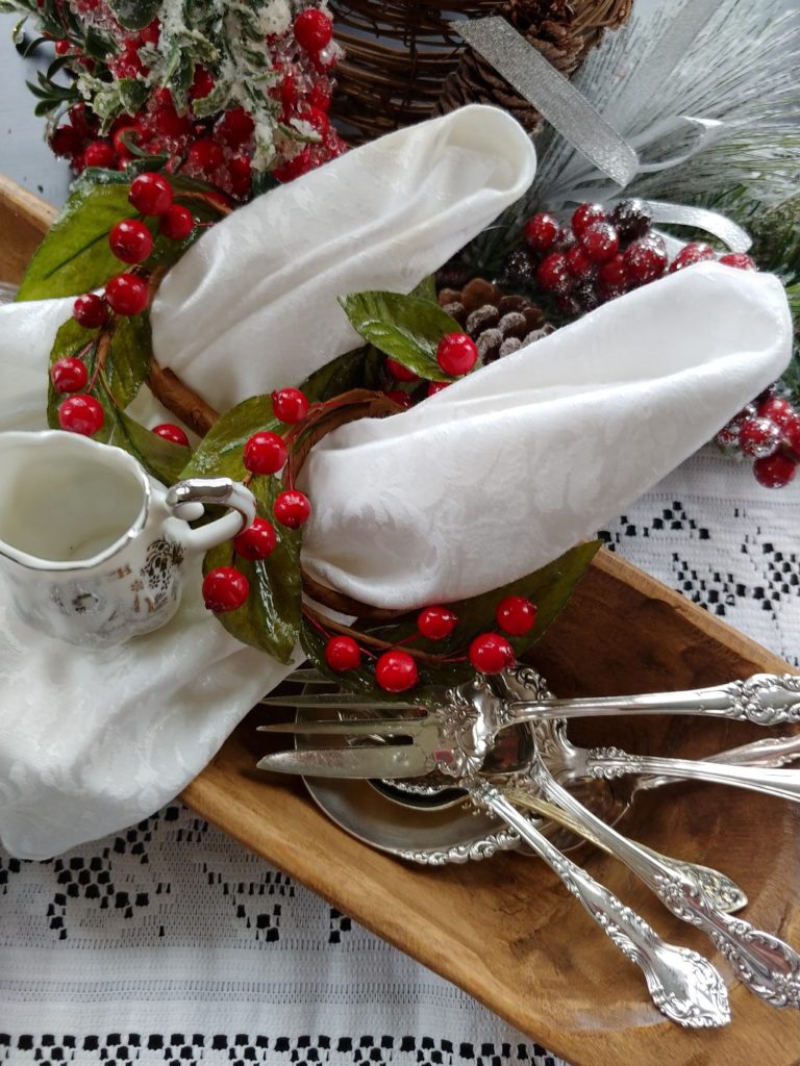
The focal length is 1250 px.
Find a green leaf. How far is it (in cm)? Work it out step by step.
Location: (402, 328)
Endpoints: (341, 297), (453, 379)
Span in the image = sqrt((453 - 341)**2 + (379 - 297)**2) = 139 px
Physical span ~ 4.7 cm
Depth = focal length * physical span / span in the image = 1250 * 4.7 / 139 = 42.3 cm
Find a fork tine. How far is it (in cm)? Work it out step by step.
Location: (352, 727)
Endpoints: (258, 729), (423, 727)
Span in the image = sqrt((423 - 258)**2 + (729 - 727)**2) = 165 px
Physical span ~ 5.9 cm
Depth = focal length * physical span / span in the image = 1250 * 5.9 / 165 = 44.7 cm
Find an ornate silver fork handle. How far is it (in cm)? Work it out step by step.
Location: (627, 930)
Endpoints: (465, 783), (725, 1023)
Span in the image = sqrt((725 - 465)**2 + (1023 - 783)**2) = 354 px
Physical span ~ 11.6 cm
Depth = focal length * physical span / span in the image = 1250 * 11.6 / 354 = 41.0 cm
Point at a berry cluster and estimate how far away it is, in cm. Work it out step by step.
Location: (119, 305)
Endpoints: (76, 431), (161, 175)
Span in the image = sqrt((161 - 76)**2 + (431 - 175)**2) = 270 px
Physical span ~ 9.1 cm
Depth = focal length * physical span / span in the image = 1250 * 9.1 / 270 = 42.1 cm
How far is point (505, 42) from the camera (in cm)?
49.2
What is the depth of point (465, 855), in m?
0.440
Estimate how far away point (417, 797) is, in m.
0.455
